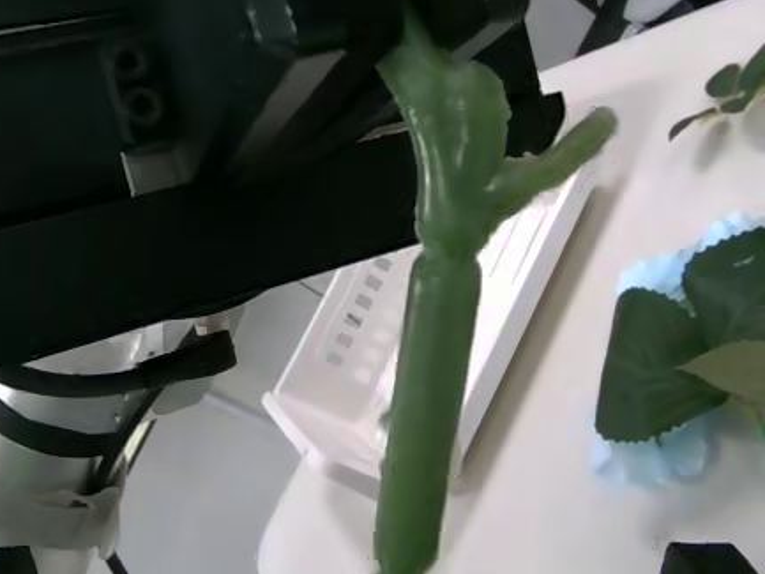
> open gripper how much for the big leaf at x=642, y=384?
61 millimeters.
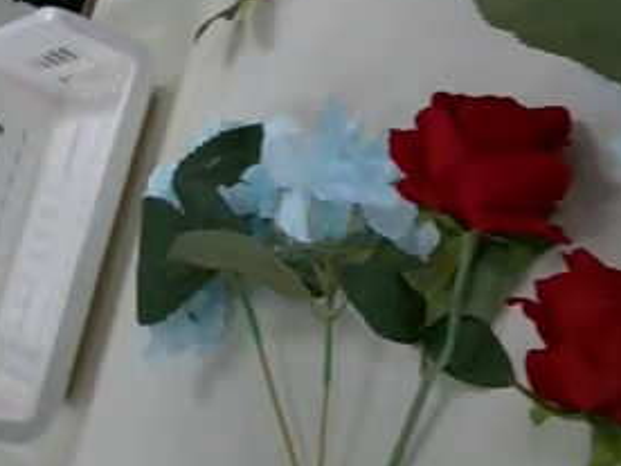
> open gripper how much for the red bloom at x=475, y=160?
60 millimeters.
